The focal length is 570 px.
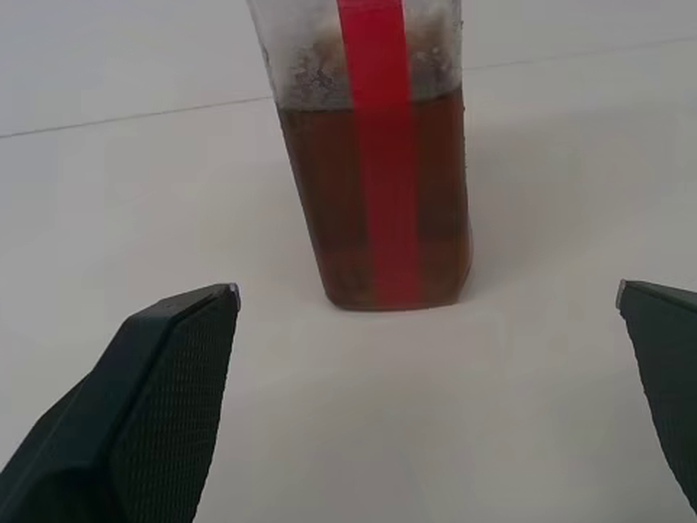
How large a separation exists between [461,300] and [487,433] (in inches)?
1.84

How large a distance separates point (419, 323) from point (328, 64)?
0.074 m

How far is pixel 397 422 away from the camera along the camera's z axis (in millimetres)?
131

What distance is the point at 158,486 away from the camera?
2.70 inches

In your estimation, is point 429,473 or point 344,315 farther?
point 344,315

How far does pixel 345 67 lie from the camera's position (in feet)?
0.412

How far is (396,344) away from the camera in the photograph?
15.4 centimetres

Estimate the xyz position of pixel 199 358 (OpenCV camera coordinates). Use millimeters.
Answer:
(-21, 14, 82)

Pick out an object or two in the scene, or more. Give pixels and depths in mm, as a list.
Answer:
- reddish-brown drink (376,222): 146 mm

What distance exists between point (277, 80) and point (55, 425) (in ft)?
0.300

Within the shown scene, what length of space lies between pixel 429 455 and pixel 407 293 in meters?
0.049

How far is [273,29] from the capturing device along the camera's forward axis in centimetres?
12.3

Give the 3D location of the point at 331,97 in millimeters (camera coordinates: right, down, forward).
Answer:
(-4, -37, 130)

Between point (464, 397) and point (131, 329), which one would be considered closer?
point (131, 329)

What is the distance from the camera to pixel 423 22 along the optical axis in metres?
0.119

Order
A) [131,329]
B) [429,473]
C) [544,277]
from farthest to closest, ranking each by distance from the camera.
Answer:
[544,277], [429,473], [131,329]

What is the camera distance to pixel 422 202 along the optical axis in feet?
0.467

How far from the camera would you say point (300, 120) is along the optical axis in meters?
0.134
